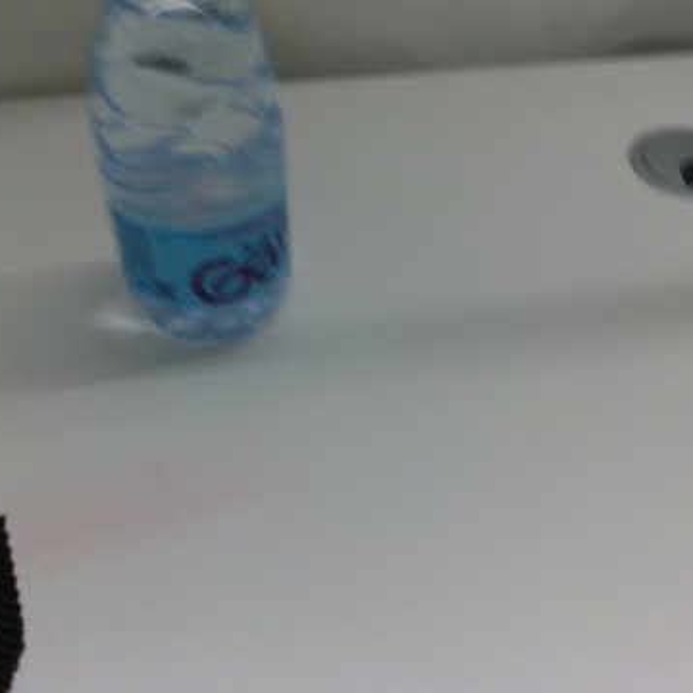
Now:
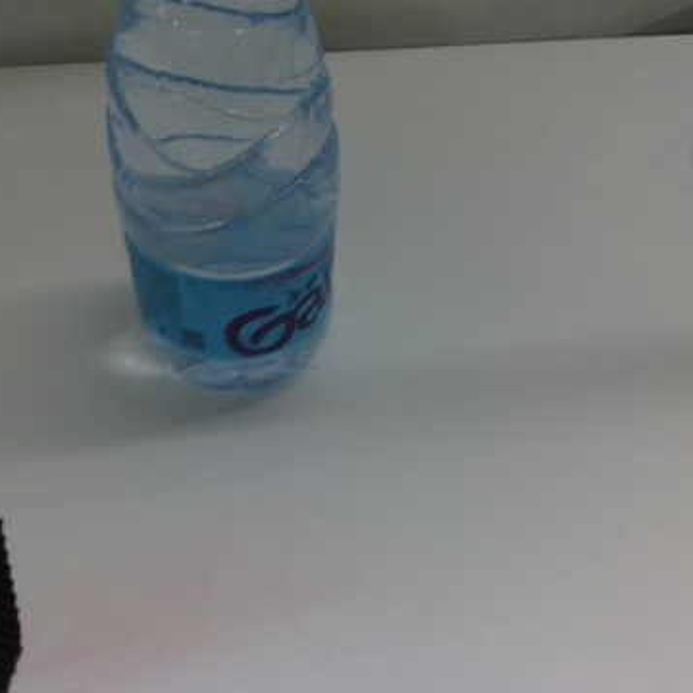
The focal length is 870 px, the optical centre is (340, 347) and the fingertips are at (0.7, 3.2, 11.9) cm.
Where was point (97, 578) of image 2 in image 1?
[76, 485]
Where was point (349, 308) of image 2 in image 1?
[308, 277]
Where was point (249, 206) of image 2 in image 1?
[206, 170]
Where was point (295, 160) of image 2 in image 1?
[243, 133]
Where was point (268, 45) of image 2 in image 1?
[219, 45]
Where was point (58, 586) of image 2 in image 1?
[43, 491]
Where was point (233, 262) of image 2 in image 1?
[195, 218]
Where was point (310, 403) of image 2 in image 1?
[276, 349]
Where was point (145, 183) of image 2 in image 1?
[123, 156]
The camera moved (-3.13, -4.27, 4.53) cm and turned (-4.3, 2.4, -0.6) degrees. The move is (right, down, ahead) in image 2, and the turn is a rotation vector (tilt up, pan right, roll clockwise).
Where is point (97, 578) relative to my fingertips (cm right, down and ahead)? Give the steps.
Match in image 1: (76, 485)
Lens distortion: small
Without the rotation = (76, 485) rotated by (4.3, -2.4, 0.6) degrees = (37, 417)
Parallax in y = 417 − 578 = -161 px
Pixels from centre = 417 − 347 = 70 px
Depth = (focal length × move down − pixels from centre × move ahead) / parallax = (870 × (-4.27) − 70 × 4.53) / (-161) = (-3714.9 − 317.1) / (-161) = -4032 / (-161) = 25.0 cm
Right of the camera = (x − centre x) × depth / focal length = (97 − 340) × 25.0 / 870 = -7.0 cm
Down from the camera = (y − centre y) × depth / focal length = (578 − 347) × 25.0 / 870 = 6.6 cm
Offset = (right, down, depth) − fingertips = (-7.0, 6.6, 25.0) − (0.7, 3.2, 11.9) = (-7.7, 3.4, 13.1) cm
Would the fingertips close on that exact spot? no
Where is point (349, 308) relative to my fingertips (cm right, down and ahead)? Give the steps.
Match in image 1: (308, 277)
Lens distortion: small
Without the rotation = (308, 277) rotated by (4.3, -2.4, 0.6) degrees = (272, 210)
Parallax in y = 210 − 308 = -98 px
Pixels from centre = 210 − 347 = -137 px
Depth = (focal length × move down − pixels from centre × move ahead) / parallax = (870 × (-4.27) − (-137) × 4.53) / (-98) = (-3714.9 − (-620.61)) / (-98) = -3094.29 / (-98) = 31.6 cm
Right of the camera = (x − centre x) × depth / focal length = (349 − 340) × 31.6 / 870 = 0.3 cm
Down from the camera = (y − centre y) × depth / focal length = (308 − 347) × 31.6 / 870 = -1.4 cm
Offset = (right, down, depth) − fingertips = (0.3, -1.4, 31.6) − (0.7, 3.2, 11.9) = (-0.4, -4.6, 19.7) cm
Would the fingertips close on that exact spot? no
